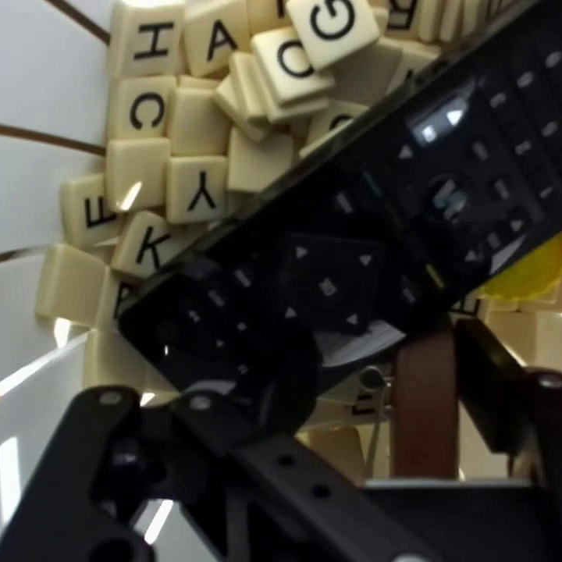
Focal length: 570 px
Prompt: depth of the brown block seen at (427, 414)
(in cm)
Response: About 14.8 cm.

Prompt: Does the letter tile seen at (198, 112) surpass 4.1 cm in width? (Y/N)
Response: N.

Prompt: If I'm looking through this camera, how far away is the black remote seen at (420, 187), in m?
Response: About 0.140 m.

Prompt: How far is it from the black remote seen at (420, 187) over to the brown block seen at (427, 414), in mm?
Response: About 58 mm.

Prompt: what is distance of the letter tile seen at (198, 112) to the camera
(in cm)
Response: About 15.7 cm.

